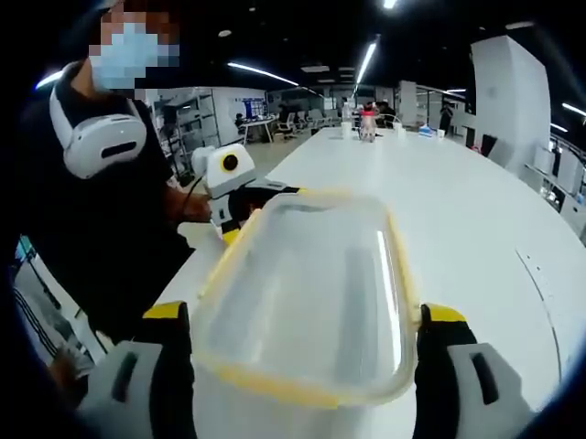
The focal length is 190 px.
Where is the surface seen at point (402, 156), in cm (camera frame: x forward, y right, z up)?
(65.8, 39.0, 26.0)

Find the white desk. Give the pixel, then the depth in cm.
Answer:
(458,211), 30.7 cm

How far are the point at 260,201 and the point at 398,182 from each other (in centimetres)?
35.1

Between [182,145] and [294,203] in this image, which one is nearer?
[294,203]

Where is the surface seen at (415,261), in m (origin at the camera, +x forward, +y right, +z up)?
(0.221, 0.148, -0.050)

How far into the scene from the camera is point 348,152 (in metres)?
0.728

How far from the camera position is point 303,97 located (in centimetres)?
527.2

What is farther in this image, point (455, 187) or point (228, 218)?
point (455, 187)

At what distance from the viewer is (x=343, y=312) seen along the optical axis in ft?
0.582

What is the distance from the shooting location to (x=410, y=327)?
8.4 centimetres

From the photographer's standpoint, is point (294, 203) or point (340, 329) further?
point (294, 203)

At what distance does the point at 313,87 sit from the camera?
16.667 feet

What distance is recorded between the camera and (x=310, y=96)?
206.11 inches

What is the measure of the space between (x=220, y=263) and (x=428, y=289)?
219 millimetres

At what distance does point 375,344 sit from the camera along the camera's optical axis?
14.2 centimetres

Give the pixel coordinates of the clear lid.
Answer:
[311,293]

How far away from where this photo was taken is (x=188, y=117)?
3.298 metres

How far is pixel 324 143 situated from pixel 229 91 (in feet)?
18.138

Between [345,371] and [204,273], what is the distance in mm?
215
